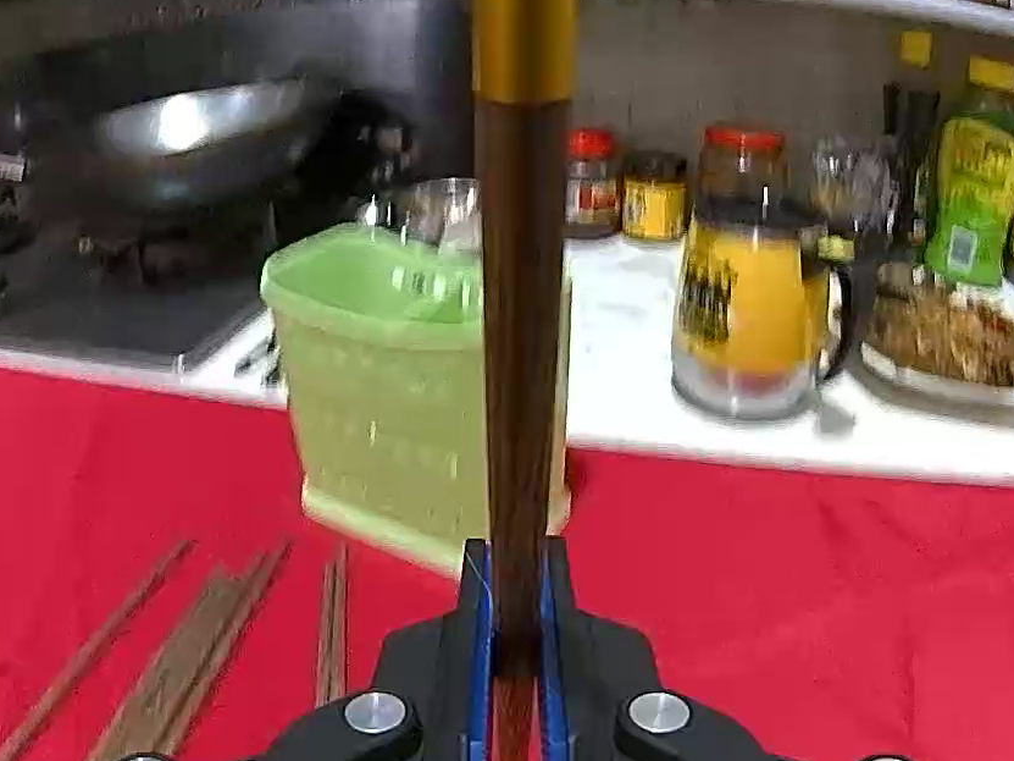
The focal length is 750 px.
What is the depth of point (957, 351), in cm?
50.0
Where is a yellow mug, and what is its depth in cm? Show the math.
Position in the image: (755, 351)
Edges: (763, 193), (763, 418)
Size in the image = 418 - 193 = 225 px
Real size ≈ 14.5 cm
Depth = focal length × real size / size in the image = 750 × 14.5 / 225 = 48.3 cm
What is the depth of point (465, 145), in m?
0.830
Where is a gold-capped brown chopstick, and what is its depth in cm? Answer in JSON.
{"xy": [16, 742], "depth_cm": 25.0}
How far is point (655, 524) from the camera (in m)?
0.391
